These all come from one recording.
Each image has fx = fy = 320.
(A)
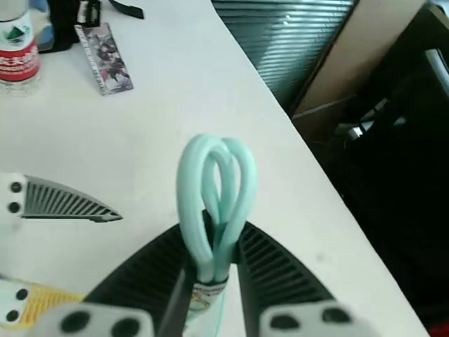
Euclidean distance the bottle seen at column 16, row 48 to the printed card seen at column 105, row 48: 0.124 meters.
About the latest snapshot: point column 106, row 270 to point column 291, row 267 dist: 0.305 meters.
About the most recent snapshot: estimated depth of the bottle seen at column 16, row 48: 0.364 meters.
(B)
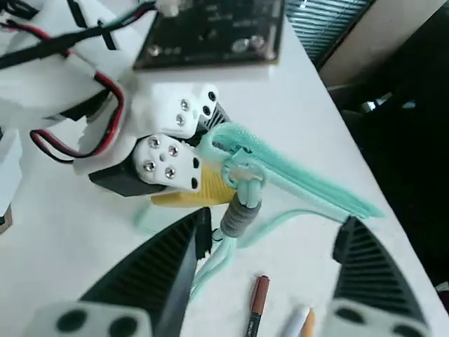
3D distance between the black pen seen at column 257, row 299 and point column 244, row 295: 0.017 meters.
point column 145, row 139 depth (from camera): 0.133 meters.
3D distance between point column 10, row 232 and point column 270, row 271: 0.257 meters.
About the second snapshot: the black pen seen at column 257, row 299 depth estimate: 0.322 meters.
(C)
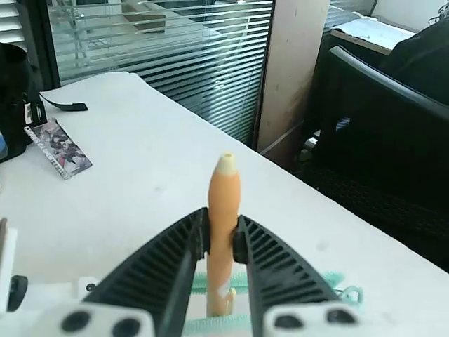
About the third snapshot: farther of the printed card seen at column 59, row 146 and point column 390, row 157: Point column 390, row 157.
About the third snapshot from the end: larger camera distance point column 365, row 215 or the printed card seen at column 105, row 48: Point column 365, row 215.
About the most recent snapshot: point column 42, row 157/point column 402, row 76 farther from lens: Point column 402, row 76.
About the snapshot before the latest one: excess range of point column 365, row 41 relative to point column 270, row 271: 0.791 meters.
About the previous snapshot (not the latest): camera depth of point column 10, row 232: 0.270 meters.
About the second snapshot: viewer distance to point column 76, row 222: 0.297 meters.
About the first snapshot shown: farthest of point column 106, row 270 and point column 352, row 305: Point column 352, row 305.
